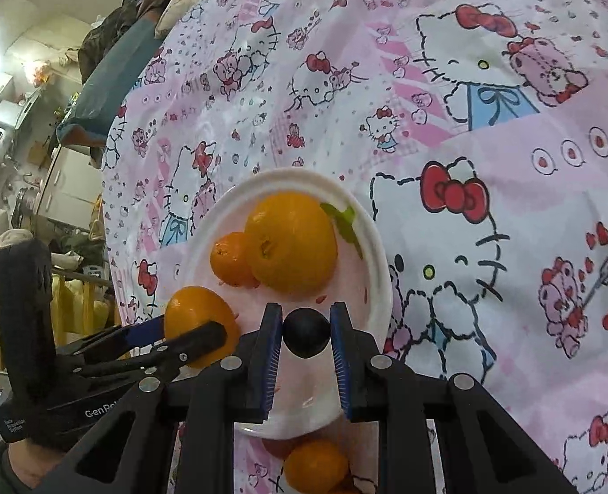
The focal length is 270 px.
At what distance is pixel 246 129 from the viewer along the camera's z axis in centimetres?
25.0

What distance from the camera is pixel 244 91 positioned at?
0.919ft

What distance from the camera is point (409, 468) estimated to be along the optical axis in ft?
0.130

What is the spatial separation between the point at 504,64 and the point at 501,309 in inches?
6.25

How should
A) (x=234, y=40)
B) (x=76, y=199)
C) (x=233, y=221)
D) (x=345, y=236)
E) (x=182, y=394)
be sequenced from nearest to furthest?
(x=182, y=394), (x=345, y=236), (x=233, y=221), (x=234, y=40), (x=76, y=199)

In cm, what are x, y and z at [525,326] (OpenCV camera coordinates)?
(10.8, 3.9, 9.7)

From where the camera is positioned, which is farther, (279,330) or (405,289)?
(405,289)

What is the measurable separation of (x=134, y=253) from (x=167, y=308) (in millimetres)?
196

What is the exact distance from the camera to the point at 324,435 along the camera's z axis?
15.2 centimetres

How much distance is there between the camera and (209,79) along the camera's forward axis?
304mm

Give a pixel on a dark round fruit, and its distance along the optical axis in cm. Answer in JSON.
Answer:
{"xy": [306, 332], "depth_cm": 11.2}

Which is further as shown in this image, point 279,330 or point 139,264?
point 139,264

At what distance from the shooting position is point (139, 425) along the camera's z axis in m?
0.048

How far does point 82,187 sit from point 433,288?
105.47 inches

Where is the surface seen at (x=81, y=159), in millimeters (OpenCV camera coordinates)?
(-2039, -785, 1791)

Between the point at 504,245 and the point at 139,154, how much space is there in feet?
1.632

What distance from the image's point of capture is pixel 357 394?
0.222 ft

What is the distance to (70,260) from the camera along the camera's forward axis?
101.6cm

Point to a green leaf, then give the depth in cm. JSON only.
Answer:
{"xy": [343, 222], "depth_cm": 17.2}
